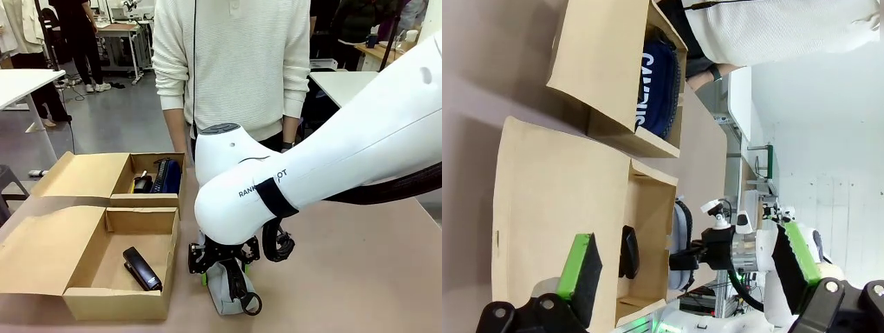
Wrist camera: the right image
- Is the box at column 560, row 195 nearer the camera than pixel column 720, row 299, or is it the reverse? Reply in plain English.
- That would be the box at column 560, row 195.
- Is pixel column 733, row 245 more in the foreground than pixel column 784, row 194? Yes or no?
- yes
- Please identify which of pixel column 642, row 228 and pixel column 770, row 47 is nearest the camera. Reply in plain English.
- I'd say pixel column 642, row 228.
